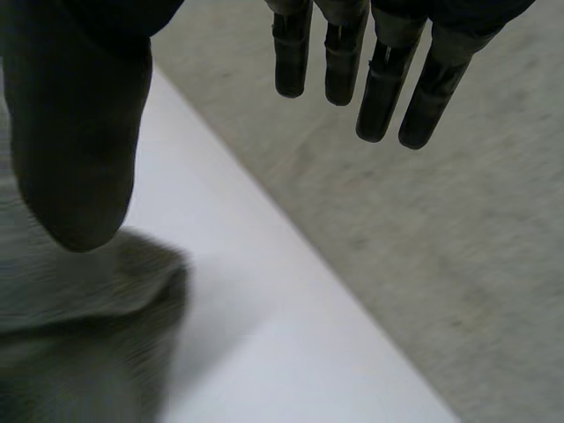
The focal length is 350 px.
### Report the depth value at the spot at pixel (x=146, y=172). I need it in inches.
17.0

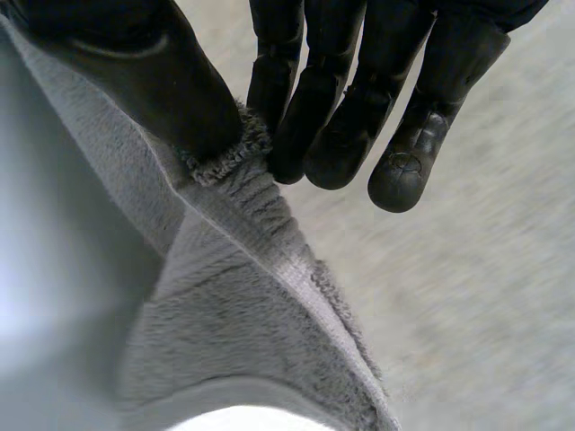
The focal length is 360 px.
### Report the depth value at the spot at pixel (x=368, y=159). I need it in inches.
23.6

